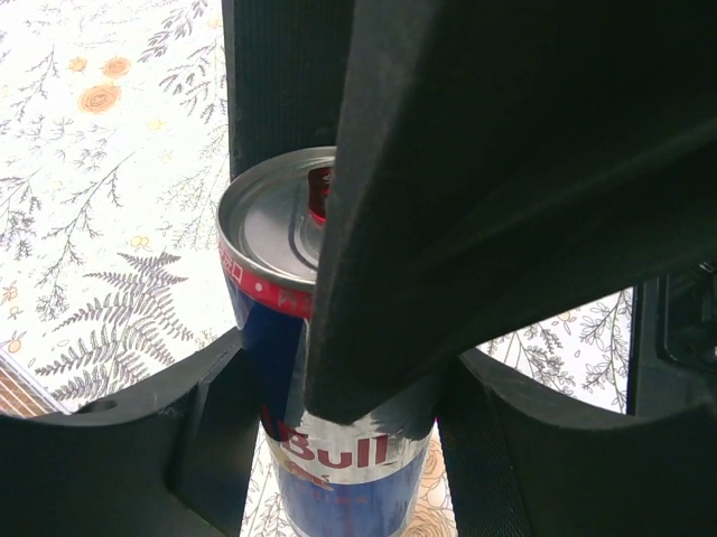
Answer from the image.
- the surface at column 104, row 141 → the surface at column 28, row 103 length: 9.4 cm.
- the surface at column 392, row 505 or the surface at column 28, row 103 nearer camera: The surface at column 392, row 505.
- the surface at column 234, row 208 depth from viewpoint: 8.9 cm.
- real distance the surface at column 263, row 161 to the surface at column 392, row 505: 10.3 cm.
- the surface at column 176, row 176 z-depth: 35.8 cm.
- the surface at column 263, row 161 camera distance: 10.3 cm.
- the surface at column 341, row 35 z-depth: 9.6 cm.
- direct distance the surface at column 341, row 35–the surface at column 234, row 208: 4.5 cm.
